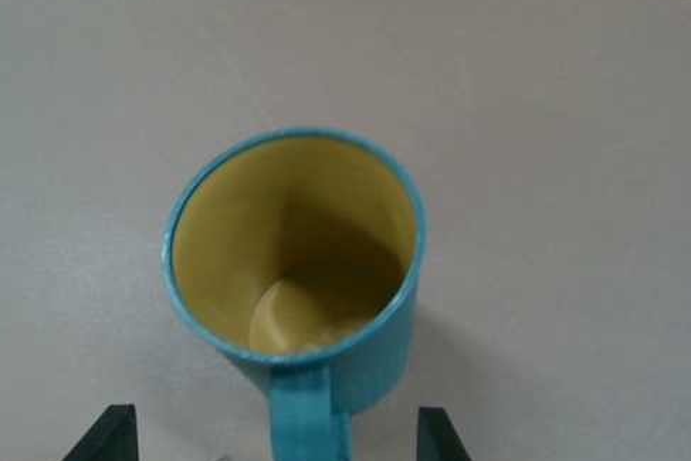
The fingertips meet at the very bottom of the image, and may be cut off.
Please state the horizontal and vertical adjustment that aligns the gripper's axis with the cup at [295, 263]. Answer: 0.1 inches to the right, then 1.6 inches up.
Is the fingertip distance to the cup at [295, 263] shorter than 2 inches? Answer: No.
